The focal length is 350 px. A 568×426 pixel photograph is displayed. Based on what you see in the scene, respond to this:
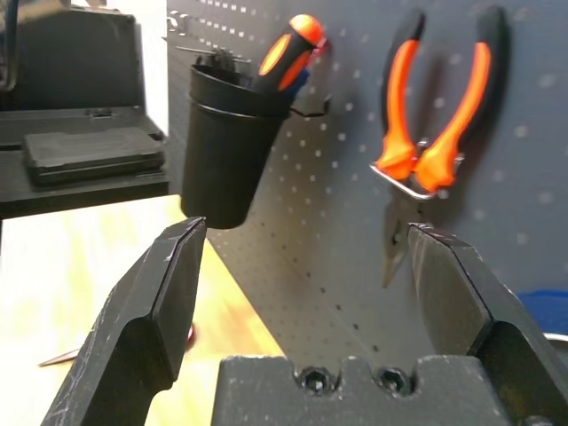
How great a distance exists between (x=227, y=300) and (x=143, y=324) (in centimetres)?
43.3

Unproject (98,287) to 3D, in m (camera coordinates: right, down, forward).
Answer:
(-0.245, 0.105, 0.476)

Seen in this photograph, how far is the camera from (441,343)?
0.321 feet

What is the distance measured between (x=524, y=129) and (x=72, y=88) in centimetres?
156.2

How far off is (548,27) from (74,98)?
61.59 inches

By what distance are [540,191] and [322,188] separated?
0.17 m

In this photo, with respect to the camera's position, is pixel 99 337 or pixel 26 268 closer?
pixel 99 337

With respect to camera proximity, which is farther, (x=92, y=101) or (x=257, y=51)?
(x=92, y=101)

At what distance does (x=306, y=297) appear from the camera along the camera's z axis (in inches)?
14.45

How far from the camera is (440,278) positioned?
0.333 ft

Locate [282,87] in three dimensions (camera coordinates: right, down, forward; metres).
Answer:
(0.003, -0.086, 0.244)

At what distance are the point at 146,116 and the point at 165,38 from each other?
0.87m

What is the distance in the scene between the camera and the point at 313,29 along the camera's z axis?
22.2cm

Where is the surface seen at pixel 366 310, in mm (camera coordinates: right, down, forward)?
(73, 82, 290)

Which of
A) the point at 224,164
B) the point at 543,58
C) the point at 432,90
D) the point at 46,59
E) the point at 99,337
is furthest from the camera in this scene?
the point at 46,59

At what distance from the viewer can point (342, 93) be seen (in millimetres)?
275

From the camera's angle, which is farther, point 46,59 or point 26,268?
point 46,59

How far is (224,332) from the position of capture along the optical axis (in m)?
0.45

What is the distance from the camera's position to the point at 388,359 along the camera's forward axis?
278 millimetres

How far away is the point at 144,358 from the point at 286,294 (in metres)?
0.33

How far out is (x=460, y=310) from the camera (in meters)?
0.09

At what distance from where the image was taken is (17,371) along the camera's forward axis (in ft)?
1.19

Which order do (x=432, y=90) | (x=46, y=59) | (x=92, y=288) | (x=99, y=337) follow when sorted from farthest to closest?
1. (x=46, y=59)
2. (x=92, y=288)
3. (x=432, y=90)
4. (x=99, y=337)
